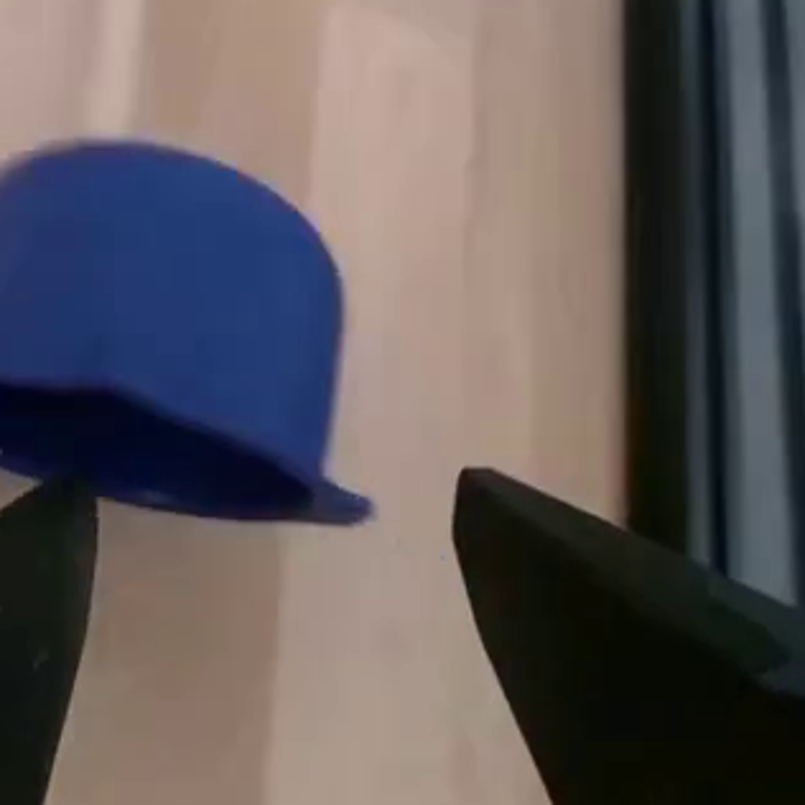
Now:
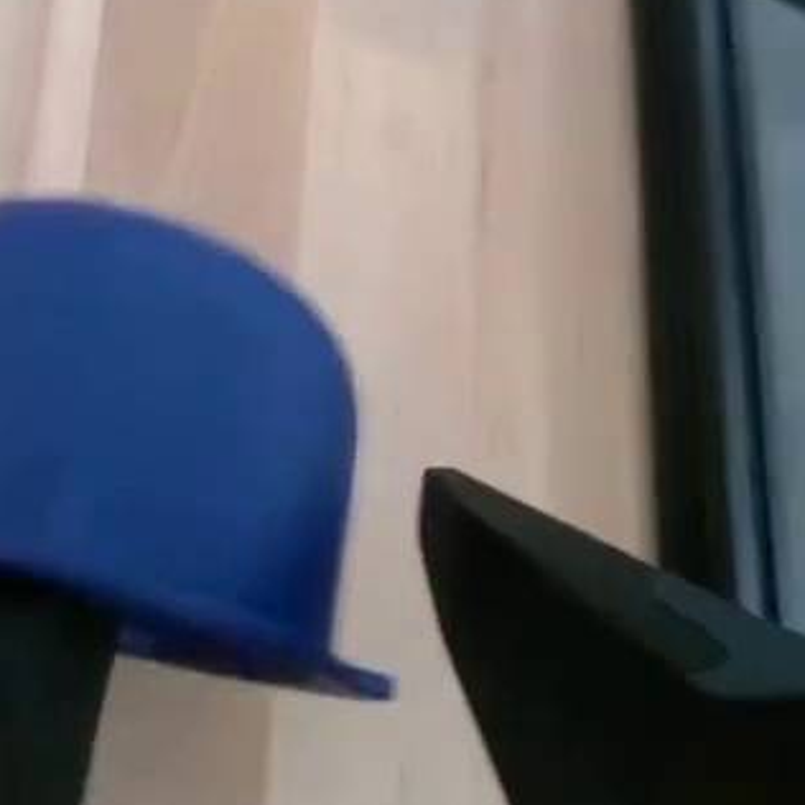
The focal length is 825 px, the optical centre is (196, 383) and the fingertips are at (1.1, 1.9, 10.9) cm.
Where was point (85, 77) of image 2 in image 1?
[129, 54]
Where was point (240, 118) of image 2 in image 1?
[261, 88]
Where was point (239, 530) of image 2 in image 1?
[252, 379]
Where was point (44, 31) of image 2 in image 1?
[95, 16]
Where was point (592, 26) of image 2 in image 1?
out of view
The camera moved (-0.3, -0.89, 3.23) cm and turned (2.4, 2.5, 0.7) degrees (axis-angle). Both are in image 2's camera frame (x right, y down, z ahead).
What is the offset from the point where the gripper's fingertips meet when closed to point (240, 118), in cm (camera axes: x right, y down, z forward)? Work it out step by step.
Match in image 1: (261, 88)
Lens distortion: small
Without the rotation = (261, 88) rotated by (-2.4, -2.5, -0.7) degrees = (221, 127)
Parallax in x = 221 - 240 = -19 px
Pixels from centre = 221 - 196 = 25 px
Depth = (focal length * move right - pixels from centre * move ahead) / parallax = (825 * (-0.3) - 25 * 3.23) / (-19) = (-247.5 - 80.75) / (-19) = -328.25 / (-19) = 17.3 cm
Right of the camera = (x - centre x) * depth / focal length = (240 - 196) * 17.3 / 825 = 0.9 cm
Down from the camera = (y - centre y) * depth / focal length = (118 - 383) * 17.3 / 825 = -5.6 cm
From the fingertips = (right, down, depth) - fingertips = (0.9, -5.6, 17.3) - (1.1, 1.9, 10.9) = (-0.2, -7.5, 6.4) cm
Would the fingertips close on that exact spot? no
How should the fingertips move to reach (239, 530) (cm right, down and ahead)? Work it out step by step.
Match in image 1: (252, 379)
Lens distortion: small
Without the rotation = (252, 379) rotated by (-2.4, -2.5, -0.7) degrees = (216, 413)
Parallax in y = 413 - 530 = -117 px
Pixels from centre = 413 - 383 = 30 px
Depth = (focal length * move down - pixels from centre * move ahead) / parallax = (825 * (-0.89) - 30 * 3.23) / (-117) = (-734.25 - 96.9) / (-117) = -831.15 / (-117) = 7.1 cm
Right of the camera = (x - centre x) * depth / focal length = (239 - 196) * 7.1 / 825 = 0.4 cm
Down from the camera = (y - centre y) * depth / focal length = (530 - 383) * 7.1 / 825 = 1.3 cm
From the fingertips = (right, down, depth) - fingertips = (0.4, 1.3, 7.1) - (1.1, 1.9, 10.9) = (-0.7, -0.6, -3.8) cm
Would the fingertips close on that exact spot? no
